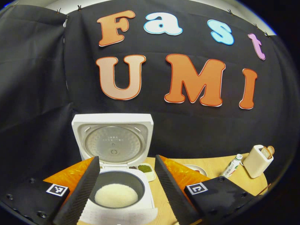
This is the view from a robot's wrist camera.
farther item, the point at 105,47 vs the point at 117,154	the point at 105,47
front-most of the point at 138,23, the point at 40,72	the point at 40,72
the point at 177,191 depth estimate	7.4 centimetres
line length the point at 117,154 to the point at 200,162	56.8 centimetres
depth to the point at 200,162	66.6 centimetres
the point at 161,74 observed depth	62.6 centimetres
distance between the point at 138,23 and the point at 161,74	40.7 centimetres
